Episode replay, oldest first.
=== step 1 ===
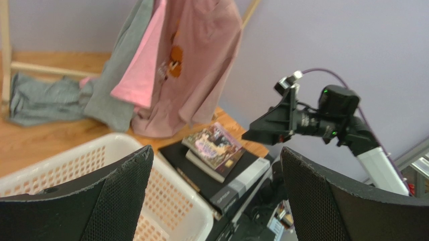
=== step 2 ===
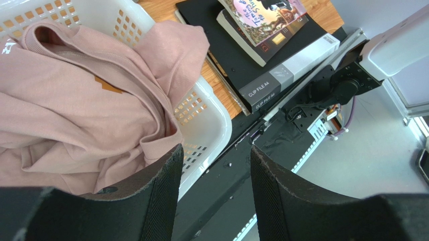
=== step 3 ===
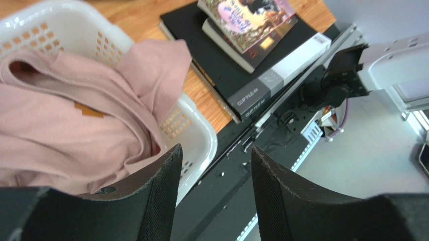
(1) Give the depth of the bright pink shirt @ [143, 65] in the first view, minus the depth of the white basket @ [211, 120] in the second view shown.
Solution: 5.8 inches
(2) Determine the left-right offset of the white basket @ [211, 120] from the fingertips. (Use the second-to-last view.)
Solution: 0.3 inches left
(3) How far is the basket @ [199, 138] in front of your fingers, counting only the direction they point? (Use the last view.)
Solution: about 3.5 inches
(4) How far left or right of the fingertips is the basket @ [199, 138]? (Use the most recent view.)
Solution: 1.0 inches left
